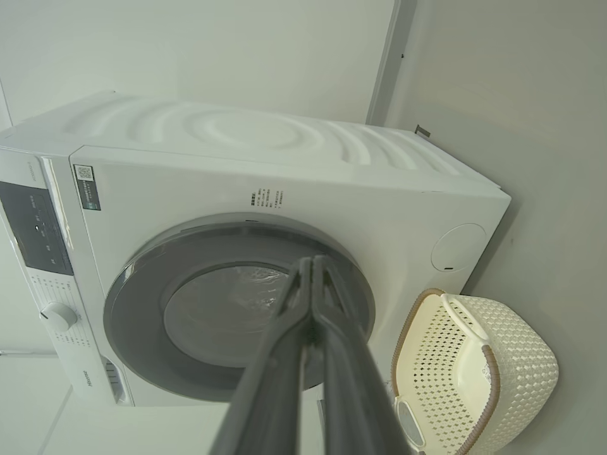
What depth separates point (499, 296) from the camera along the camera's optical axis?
1.916ft

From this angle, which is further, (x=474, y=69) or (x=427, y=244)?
(x=474, y=69)

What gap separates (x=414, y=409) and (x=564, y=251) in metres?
0.409

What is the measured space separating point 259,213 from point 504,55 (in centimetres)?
60.7

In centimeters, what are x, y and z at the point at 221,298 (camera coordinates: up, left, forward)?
(-11.7, 13.5, 51.5)

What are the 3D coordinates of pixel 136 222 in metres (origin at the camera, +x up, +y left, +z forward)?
(0.007, 0.239, 0.451)

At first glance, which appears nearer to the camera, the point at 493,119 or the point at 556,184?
the point at 556,184

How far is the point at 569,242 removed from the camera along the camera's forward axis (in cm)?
45.8

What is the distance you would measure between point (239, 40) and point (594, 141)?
88.6cm

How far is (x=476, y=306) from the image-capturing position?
1.597 feet

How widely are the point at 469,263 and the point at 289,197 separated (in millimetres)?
380

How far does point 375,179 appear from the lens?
0.472m

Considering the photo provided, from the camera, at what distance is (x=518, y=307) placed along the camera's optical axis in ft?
1.769

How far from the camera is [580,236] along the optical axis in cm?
44.2

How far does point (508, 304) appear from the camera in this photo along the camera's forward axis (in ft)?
1.840

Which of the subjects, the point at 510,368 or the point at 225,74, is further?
the point at 225,74

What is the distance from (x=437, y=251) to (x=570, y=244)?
0.195 m

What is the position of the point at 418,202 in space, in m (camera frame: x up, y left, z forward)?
(0.040, -0.184, 0.494)

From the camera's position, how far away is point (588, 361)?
41.3 cm

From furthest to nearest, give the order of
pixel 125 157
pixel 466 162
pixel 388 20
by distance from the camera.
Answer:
1. pixel 388 20
2. pixel 466 162
3. pixel 125 157

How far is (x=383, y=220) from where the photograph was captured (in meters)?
0.508

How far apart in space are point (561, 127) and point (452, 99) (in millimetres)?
341

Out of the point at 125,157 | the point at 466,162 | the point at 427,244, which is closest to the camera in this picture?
the point at 125,157
